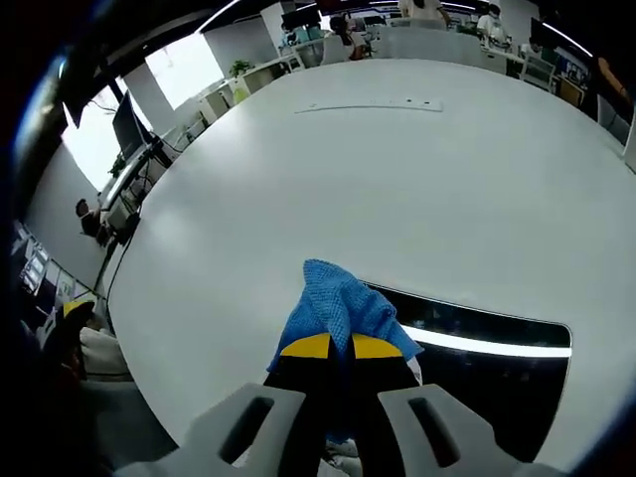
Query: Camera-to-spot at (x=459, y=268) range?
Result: 14.0 centimetres
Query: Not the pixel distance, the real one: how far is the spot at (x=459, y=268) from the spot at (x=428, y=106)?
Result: 31.4 centimetres
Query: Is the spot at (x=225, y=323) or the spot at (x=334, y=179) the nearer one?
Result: the spot at (x=225, y=323)
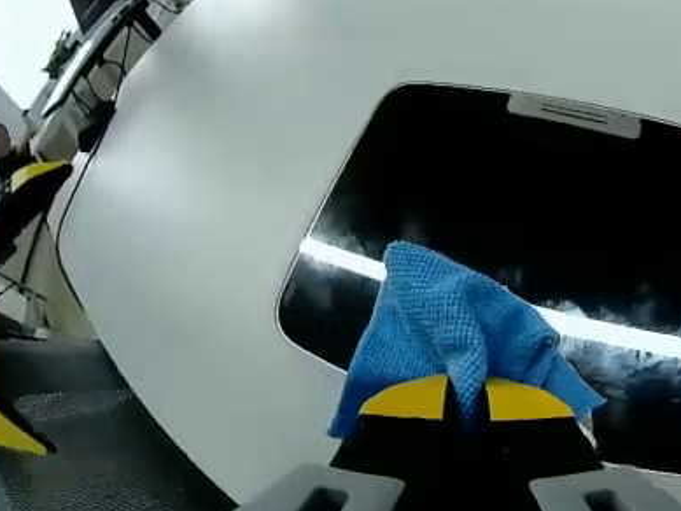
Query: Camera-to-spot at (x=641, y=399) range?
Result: 9.3 centimetres
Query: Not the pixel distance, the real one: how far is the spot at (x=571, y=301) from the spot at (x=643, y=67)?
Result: 15.2 centimetres
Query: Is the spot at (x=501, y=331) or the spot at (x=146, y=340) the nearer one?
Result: the spot at (x=501, y=331)
